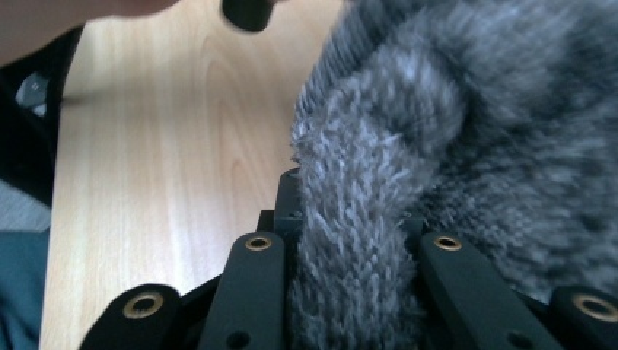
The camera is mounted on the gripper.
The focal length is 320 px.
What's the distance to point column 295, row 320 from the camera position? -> 6.9cm.
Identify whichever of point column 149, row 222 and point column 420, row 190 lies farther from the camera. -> Point column 149, row 222.
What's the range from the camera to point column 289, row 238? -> 8.2cm.
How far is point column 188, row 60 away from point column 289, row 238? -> 20.2cm.
